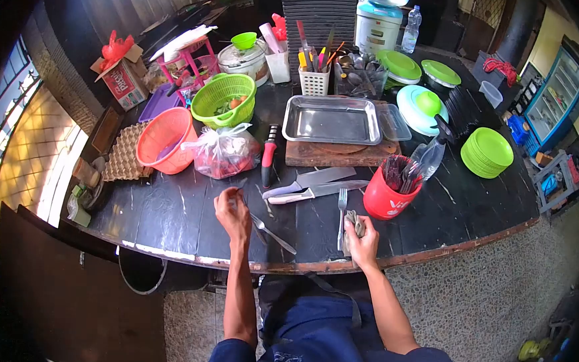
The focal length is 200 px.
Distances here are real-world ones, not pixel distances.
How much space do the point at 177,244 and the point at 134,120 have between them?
0.83 m

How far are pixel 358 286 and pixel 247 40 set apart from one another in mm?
995

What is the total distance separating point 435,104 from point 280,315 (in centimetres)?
84.2

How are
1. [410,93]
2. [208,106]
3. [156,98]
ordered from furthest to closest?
[156,98], [208,106], [410,93]

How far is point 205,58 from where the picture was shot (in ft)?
2.47

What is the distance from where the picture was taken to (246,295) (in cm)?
40.9

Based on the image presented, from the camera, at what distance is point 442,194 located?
21.06 inches

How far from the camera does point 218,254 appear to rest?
1.761 feet

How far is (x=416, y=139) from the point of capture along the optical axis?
62.8 centimetres

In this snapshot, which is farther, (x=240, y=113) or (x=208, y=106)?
(x=208, y=106)

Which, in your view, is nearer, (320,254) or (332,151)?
(320,254)

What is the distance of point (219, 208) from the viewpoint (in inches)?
17.84

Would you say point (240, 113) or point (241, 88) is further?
point (241, 88)

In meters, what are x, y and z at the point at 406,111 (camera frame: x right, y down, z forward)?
(0.434, -0.260, 0.639)

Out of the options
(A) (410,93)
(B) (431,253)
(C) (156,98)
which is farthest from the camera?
(C) (156,98)

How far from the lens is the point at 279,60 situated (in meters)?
0.71

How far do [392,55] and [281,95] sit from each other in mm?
547

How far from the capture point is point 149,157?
648 mm

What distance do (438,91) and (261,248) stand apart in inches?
38.50

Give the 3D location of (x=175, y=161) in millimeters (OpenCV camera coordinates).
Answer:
(-393, -63, 623)

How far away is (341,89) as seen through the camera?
702 mm

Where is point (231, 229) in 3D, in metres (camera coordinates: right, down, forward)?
(-0.131, 0.109, 0.438)

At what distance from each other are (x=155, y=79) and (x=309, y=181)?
1135mm
